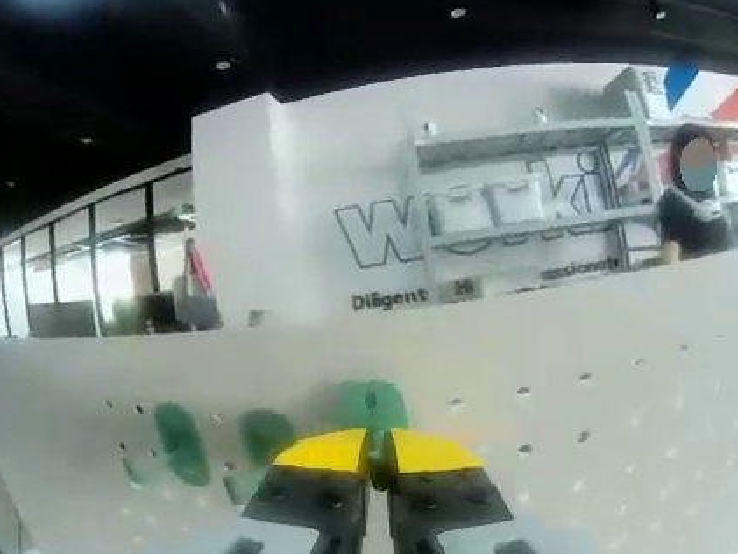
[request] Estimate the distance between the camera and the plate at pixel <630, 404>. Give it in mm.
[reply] The camera sees the plate at pixel <630, 404> at a depth of 119mm.
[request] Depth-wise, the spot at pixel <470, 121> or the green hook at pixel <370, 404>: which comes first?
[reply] Comparing the spot at pixel <470, 121> with the green hook at pixel <370, 404>, the nearer to the camera is the green hook at pixel <370, 404>.
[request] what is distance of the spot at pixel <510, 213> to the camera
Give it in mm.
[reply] From the lens, the spot at pixel <510, 213> is about 1877mm away.
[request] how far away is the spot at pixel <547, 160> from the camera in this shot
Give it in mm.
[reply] Seen from the camera, the spot at pixel <547, 160> lies at a depth of 2411mm.
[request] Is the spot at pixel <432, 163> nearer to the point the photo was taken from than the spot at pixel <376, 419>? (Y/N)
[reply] N.
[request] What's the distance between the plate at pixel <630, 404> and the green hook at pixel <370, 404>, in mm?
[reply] The actual distance between the plate at pixel <630, 404> and the green hook at pixel <370, 404> is close to 107mm.
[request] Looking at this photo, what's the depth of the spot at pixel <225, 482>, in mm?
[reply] Measured from the camera, the spot at pixel <225, 482> is 146mm away.
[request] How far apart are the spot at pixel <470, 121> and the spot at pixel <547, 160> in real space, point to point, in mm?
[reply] The distance from the spot at pixel <470, 121> to the spot at pixel <547, 160> is 643mm.
